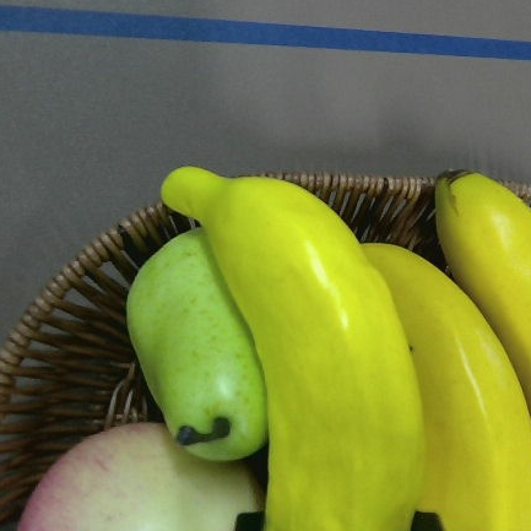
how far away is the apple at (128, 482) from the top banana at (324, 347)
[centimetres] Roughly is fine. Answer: Approximately 8 centimetres.
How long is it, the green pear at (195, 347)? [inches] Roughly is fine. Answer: 3 inches end to end.
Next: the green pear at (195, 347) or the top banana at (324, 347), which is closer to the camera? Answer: the top banana
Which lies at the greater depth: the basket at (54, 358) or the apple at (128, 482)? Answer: The basket is the more distant one.
